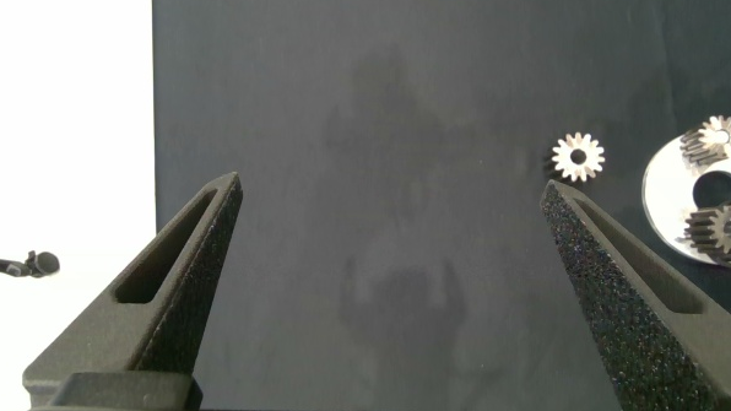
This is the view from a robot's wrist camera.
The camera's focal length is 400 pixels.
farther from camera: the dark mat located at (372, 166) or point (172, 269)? Looks like the dark mat located at (372, 166).
